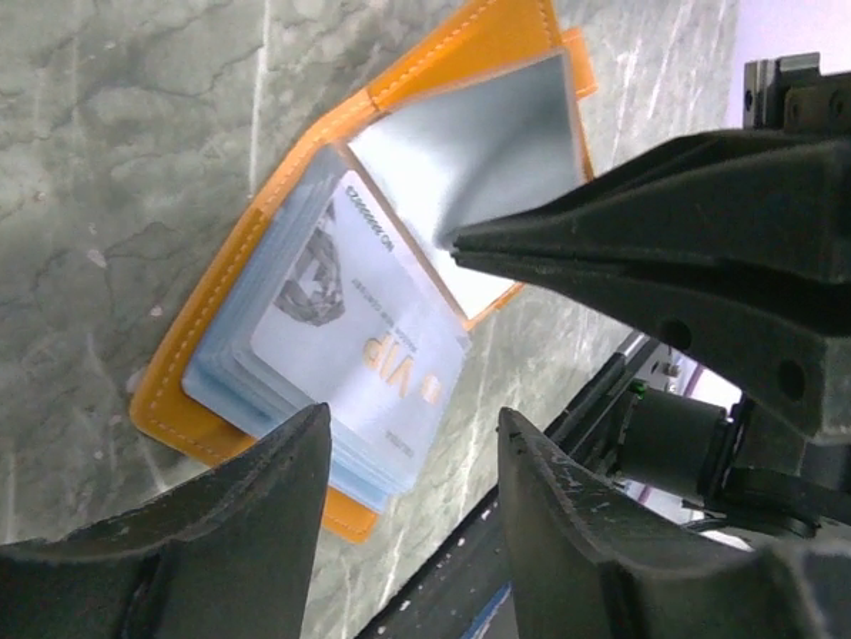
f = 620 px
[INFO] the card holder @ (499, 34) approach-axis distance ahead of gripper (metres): 0.086
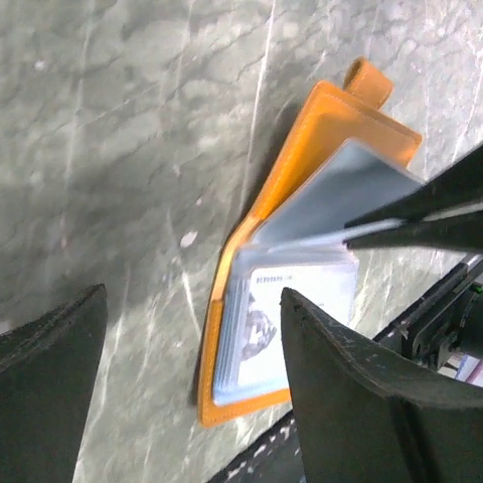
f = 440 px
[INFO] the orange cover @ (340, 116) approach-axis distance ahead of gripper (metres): 0.067
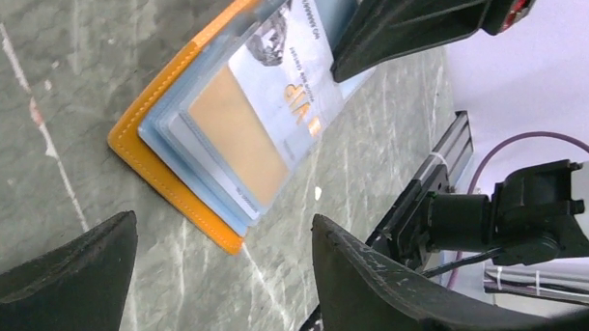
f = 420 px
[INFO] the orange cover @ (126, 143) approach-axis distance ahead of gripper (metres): 0.039
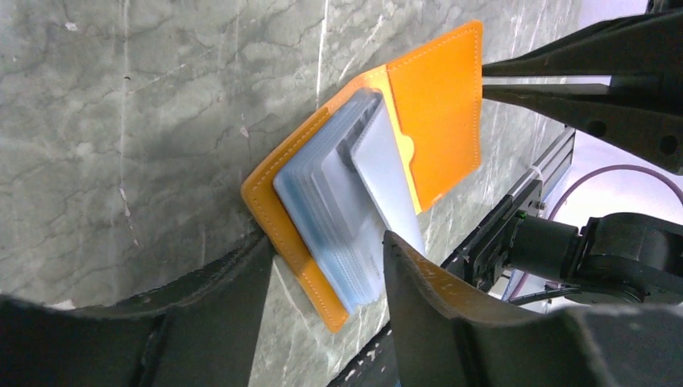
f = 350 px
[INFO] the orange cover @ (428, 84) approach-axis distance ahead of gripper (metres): 0.080
